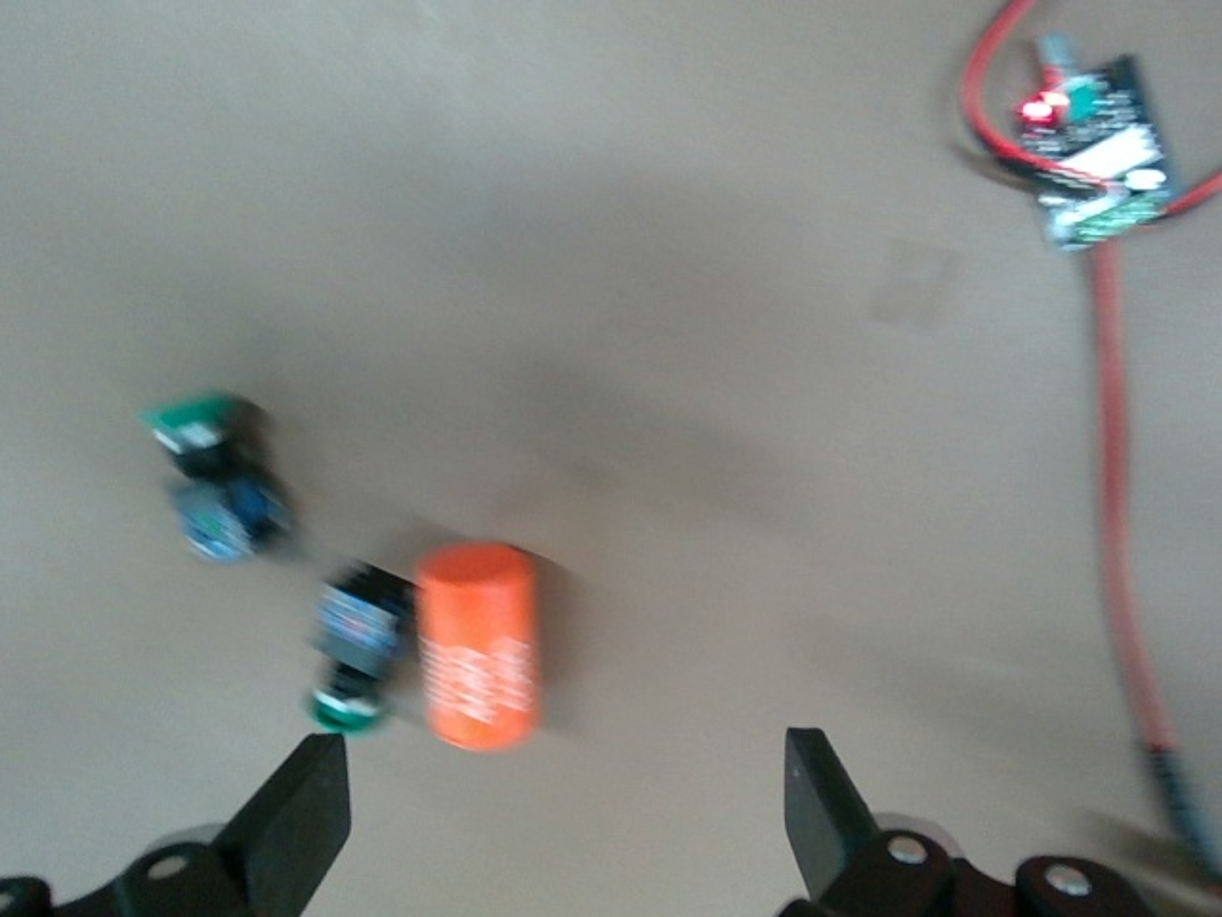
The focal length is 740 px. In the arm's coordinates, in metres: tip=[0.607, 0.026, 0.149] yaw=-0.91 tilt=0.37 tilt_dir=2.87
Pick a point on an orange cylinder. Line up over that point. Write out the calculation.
Orange cylinder: at (472, 587)
Where the gripper would land: (704, 506)
Offset right in the image ≈ -0.090 m
Offset up in the image ≈ -0.031 m
Image right, in the arm's axes = (cos(yaw), sin(yaw)) = (cos(-0.91), sin(-0.91)) = (0.614, -0.790)
Image up, in the arm's axes = (-sin(yaw), cos(yaw)) = (0.790, 0.614)
Move = offset right · image right + offset up · image up = -0.090 · (0.614, -0.790) + (-0.031) · (0.790, 0.614) = (-0.080, 0.052) m
New position = tip + move = (0.607, 0.026) + (-0.080, 0.052) = (0.527, 0.078) m
Length of the move = √((-0.080)² + 0.052²) = 0.095 m
Already lined up (within 0.02 m)? 0.095 ≥ 0.02, so no
